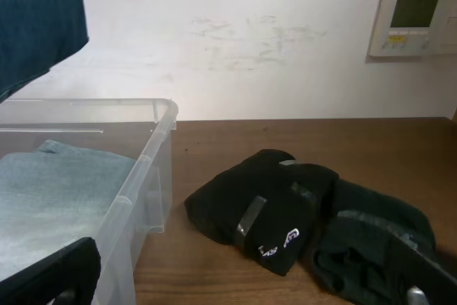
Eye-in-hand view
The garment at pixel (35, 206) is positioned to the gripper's left.
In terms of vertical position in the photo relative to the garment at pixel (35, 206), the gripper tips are further down.
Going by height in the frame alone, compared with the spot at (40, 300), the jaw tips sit higher.
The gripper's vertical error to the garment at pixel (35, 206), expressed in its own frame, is 95 mm down.
